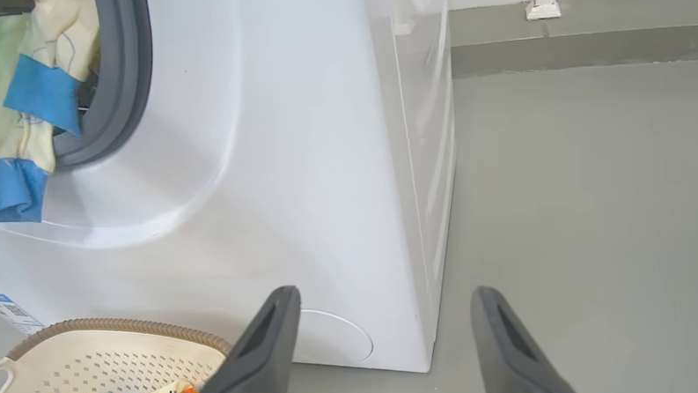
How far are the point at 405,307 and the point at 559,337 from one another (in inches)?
8.30

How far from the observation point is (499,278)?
533 mm

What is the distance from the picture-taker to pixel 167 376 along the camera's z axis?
1.520 feet

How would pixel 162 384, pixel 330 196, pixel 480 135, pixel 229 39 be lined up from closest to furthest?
pixel 229 39, pixel 330 196, pixel 162 384, pixel 480 135

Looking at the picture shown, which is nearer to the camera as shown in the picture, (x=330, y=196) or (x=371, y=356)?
(x=330, y=196)

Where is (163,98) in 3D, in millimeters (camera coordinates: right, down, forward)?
(-122, -64, 296)

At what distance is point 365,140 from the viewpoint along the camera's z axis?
0.842ft

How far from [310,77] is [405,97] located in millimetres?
84

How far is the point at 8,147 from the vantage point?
1.090 feet

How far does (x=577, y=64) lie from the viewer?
899 millimetres

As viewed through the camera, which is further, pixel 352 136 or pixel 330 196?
pixel 330 196

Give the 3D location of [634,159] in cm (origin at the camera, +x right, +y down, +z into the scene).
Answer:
(43.8, -5.8, 65.1)

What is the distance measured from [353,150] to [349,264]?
0.111m

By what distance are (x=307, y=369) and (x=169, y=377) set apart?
5.84 inches

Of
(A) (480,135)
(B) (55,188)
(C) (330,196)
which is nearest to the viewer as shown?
(C) (330,196)

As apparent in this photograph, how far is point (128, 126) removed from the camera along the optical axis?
320 millimetres

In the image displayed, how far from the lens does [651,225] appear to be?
54.5 centimetres

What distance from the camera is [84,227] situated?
0.410 metres

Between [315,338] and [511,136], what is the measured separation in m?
0.524

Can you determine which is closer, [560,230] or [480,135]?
[560,230]

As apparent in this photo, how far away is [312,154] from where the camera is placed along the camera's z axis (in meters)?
0.274

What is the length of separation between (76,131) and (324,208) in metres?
0.196

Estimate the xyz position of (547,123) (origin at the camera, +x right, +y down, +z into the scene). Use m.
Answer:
(0.355, -0.130, 0.772)
